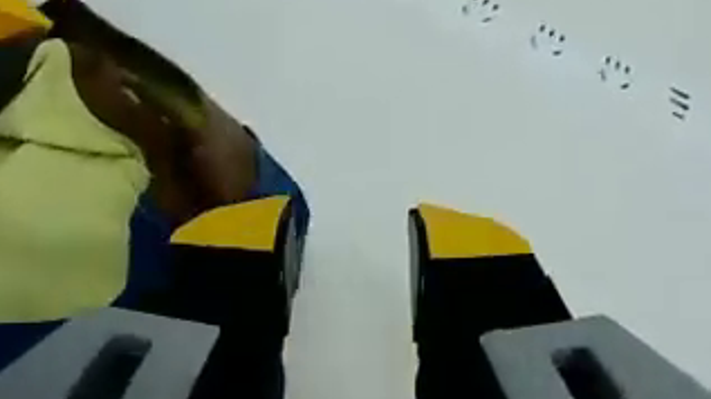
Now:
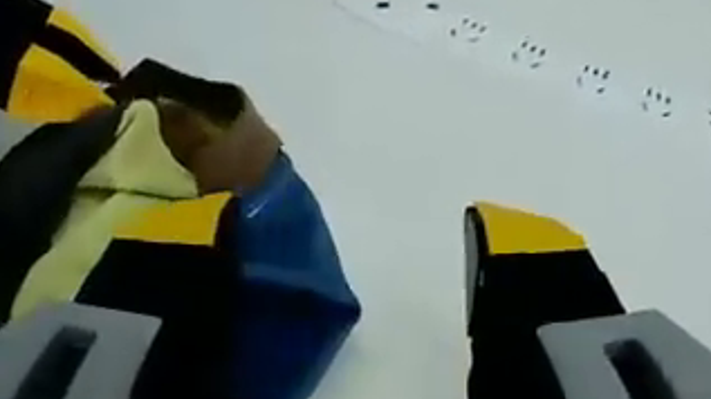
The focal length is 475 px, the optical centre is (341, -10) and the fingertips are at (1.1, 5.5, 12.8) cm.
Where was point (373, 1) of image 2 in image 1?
out of view
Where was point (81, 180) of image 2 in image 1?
out of view
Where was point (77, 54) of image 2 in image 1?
out of view
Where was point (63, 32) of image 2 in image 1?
out of view
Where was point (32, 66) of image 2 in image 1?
out of view
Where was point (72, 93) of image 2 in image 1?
[1, 15]
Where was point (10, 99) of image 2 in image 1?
out of view
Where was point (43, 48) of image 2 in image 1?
out of view
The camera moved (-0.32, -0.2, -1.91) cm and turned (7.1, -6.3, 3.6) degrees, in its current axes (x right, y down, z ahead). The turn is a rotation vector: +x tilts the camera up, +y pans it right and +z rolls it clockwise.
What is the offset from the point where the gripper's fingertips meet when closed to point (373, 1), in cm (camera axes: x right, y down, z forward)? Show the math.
In image 1: out of view, so can't triangulate
Depth by eye ≈ 32.1 cm
Right of the camera = (x - centre x) * depth / focal length = (373 - 341) * 32.1 / 475 = 2.2 cm
Down from the camera = (y - centre y) * depth / focal length = (1 - (-10)) * 32.1 / 475 = 0.7 cm
From the fingertips = (right, down, depth) - fingertips = (2.2, 0.7, 32.1) - (1.1, 5.5, 12.8) = (1.1, -4.8, 19.3) cm
Would closing now pinch that exact spot? no
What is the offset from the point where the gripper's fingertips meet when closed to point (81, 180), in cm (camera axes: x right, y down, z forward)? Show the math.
In image 1: out of view, so can't triangulate
Depth by eye ≈ 16.2 cm
Right of the camera ≈ -10.7 cm
Down from the camera ≈ 7.8 cm
From the fingertips = (right, down, depth) - fingertips = (-10.7, 7.8, 16.2) - (1.1, 5.5, 12.8) = (-11.8, 2.3, 3.4) cm
Would closing now pinch that exact spot? no
